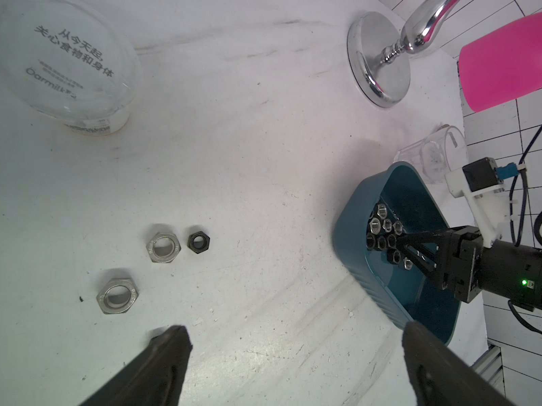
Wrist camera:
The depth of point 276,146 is 28 cm.
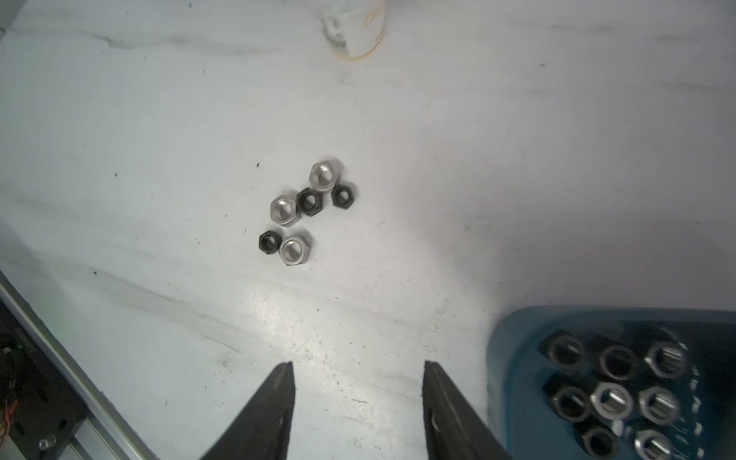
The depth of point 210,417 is 23 cm.
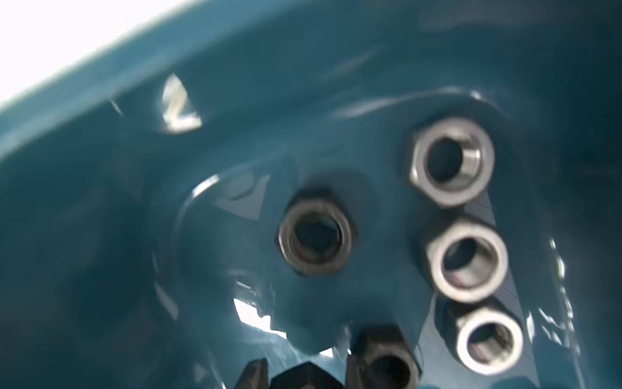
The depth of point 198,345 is 11 cm.
